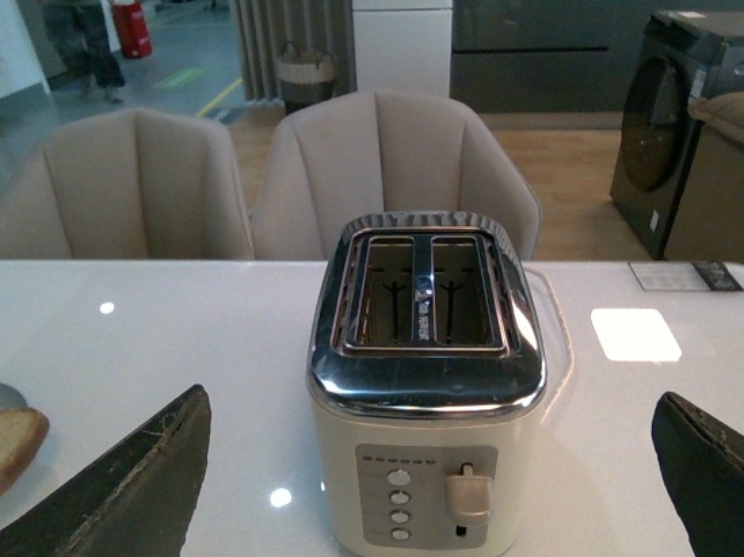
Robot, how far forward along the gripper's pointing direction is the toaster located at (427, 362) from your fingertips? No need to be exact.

about 18 centimetres

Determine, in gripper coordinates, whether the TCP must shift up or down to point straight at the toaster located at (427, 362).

down

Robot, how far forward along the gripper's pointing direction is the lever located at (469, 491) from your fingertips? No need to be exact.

about 15 centimetres

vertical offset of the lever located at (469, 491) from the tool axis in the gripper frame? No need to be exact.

down by 20 centimetres

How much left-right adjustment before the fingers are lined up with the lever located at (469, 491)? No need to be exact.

right by 4 centimetres

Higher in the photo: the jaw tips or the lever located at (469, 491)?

the jaw tips

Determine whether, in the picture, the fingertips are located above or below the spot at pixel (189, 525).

above

